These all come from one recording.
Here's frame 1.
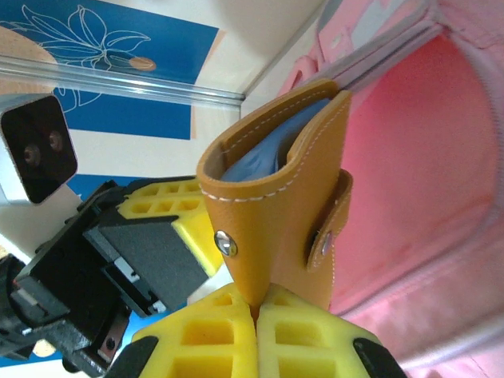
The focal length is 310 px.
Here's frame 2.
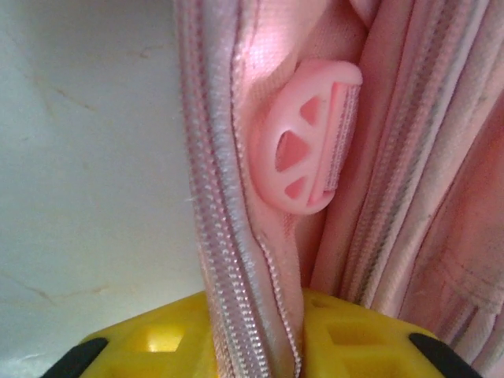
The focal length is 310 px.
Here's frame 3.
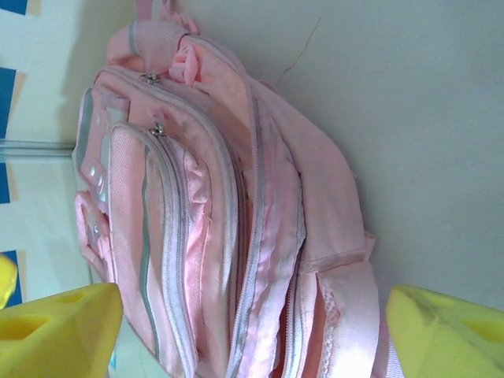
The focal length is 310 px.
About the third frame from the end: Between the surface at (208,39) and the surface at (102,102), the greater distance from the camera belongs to the surface at (102,102).
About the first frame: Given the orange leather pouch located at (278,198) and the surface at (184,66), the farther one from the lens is the surface at (184,66).
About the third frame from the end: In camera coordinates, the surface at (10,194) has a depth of 134 mm.
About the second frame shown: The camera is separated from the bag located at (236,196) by 56 mm.
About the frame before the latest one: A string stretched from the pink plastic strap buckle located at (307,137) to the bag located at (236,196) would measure 22 mm.
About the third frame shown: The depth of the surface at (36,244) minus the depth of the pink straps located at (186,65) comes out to 426 mm.
